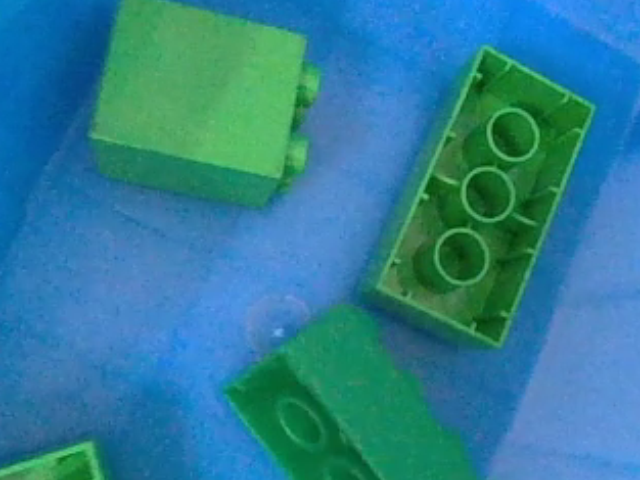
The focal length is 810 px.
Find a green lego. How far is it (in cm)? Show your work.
Pixel: (205, 92)
Endpoints: (103, 81), (296, 125)
Apparent size = √((296 - 103)² + (125 - 81)²) = 198 px
Real size ≈ 3.9 cm
Depth = focal length × real size / apparent size = 810 × 3.9 / 198 = 16.0 cm
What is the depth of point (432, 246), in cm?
18.4
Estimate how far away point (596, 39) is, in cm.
21.8
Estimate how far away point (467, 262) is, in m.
0.192
